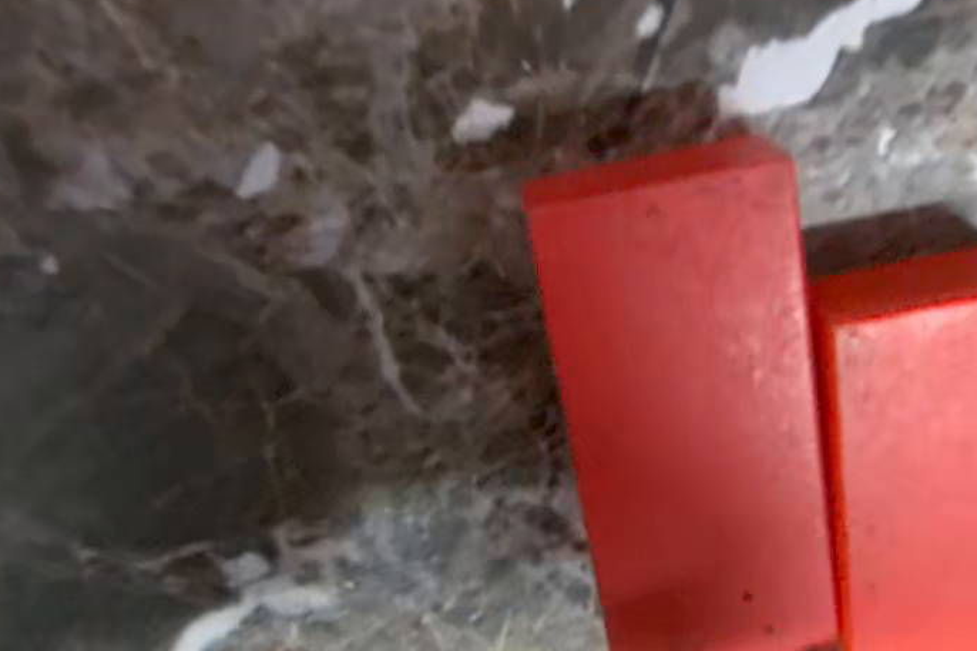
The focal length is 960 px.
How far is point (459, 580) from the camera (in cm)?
13.1
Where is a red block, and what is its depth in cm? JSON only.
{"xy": [667, 244], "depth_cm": 10.4}
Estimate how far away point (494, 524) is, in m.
0.129
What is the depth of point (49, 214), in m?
0.109
